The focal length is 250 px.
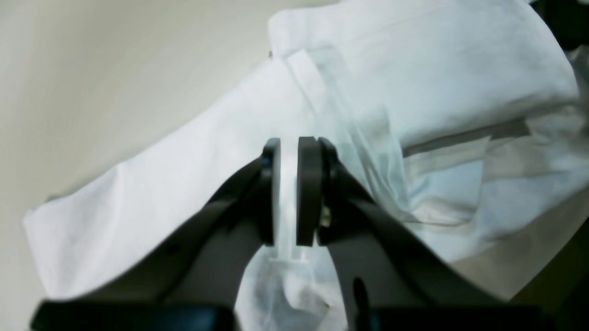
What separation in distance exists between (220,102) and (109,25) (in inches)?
4.60

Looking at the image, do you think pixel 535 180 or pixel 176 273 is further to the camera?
pixel 535 180

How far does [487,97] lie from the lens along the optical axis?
0.156 m

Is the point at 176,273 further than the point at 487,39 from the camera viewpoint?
No

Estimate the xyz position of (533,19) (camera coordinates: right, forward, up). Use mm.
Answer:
(143, 150, 91)

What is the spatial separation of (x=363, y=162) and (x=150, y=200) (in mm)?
160

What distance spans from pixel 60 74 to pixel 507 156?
34.8 cm

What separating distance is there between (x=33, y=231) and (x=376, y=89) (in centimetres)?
27.7

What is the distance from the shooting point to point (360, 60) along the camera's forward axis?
175 millimetres

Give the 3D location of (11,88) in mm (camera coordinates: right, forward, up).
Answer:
(-232, 195, 64)

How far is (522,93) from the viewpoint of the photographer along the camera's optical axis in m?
0.151

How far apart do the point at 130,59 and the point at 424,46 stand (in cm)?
22.2

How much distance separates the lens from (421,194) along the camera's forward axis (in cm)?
16.6

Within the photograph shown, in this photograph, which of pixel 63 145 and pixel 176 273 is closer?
pixel 176 273

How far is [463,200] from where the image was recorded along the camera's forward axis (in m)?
0.162

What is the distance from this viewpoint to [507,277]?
0.176 meters

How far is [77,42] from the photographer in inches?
7.85

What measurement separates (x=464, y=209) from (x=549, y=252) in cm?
8.2

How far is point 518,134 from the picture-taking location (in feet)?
0.583

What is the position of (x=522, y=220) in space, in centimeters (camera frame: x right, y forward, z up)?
(15.1, 16.7, -3.5)

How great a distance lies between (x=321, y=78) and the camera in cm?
17.6
